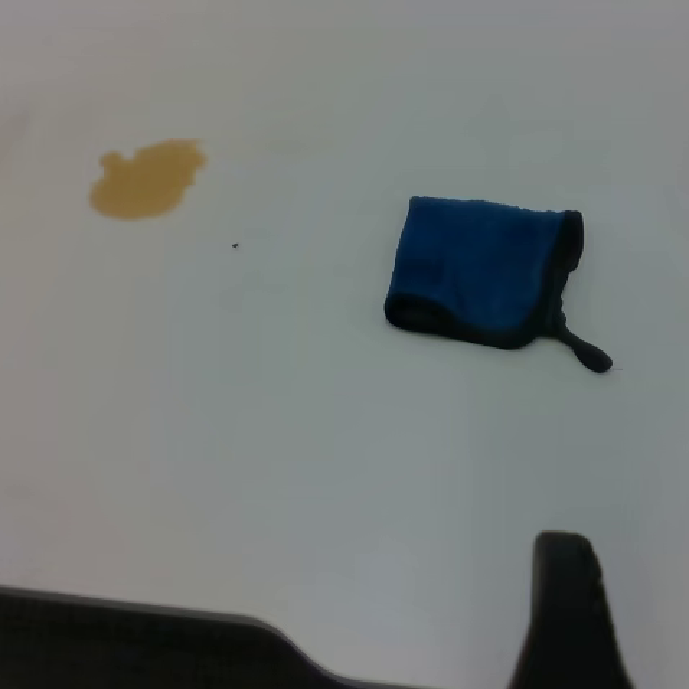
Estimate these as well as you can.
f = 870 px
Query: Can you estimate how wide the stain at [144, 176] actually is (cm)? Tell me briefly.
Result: Side to side, the width of the stain at [144, 176] is about 7.8 centimeters.
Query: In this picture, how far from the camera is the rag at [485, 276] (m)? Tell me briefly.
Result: The rag at [485, 276] appears at a camera distance of 0.557 meters.
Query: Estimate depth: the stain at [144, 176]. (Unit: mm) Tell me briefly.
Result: The stain at [144, 176] lies at roughly 617 millimeters from the camera.
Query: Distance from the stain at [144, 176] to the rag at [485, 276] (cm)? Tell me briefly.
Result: The distance from the rag at [485, 276] to the stain at [144, 176] is 25.3 centimeters.
